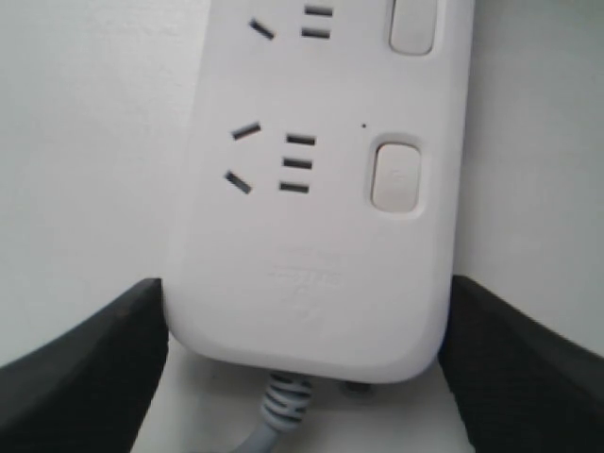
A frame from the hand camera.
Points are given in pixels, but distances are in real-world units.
The direct distance between point (240, 31) and point (573, 287) works out to 0.12 metres.
The straight-line distance between point (281, 320) and point (120, 35) is 0.11 metres.
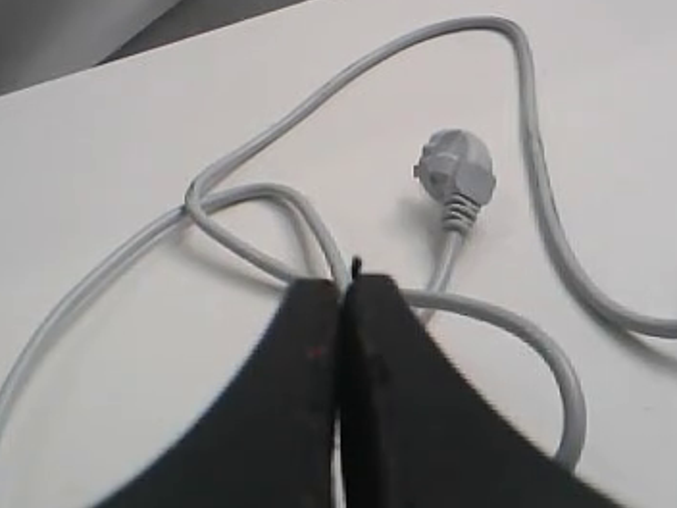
The direct distance between point (341, 245) and point (158, 331) works out to 0.09 metres.
The straight-line distance between point (474, 112) and point (529, 466) is 0.41 metres.
